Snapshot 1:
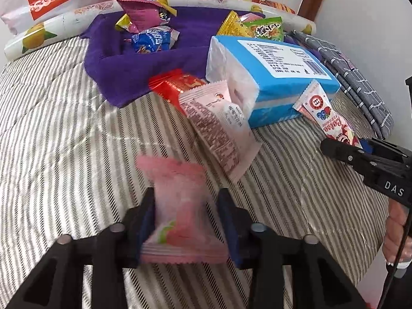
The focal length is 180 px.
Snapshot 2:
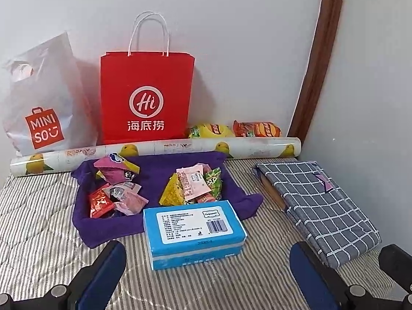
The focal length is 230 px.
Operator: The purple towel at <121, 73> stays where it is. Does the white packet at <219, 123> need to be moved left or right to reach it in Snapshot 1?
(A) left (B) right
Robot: A
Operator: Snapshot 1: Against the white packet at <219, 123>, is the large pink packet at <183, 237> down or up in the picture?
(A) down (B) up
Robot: A
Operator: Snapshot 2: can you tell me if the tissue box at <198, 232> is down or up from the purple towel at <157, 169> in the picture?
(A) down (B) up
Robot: A
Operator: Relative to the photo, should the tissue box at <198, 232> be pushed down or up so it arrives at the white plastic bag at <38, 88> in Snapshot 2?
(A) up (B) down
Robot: A
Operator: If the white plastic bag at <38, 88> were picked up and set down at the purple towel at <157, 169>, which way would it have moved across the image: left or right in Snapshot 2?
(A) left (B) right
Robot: B
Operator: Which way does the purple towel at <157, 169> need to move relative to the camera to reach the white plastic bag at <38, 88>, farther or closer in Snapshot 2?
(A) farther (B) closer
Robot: B
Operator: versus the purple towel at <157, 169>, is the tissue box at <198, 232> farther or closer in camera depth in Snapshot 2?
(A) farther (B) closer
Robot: B
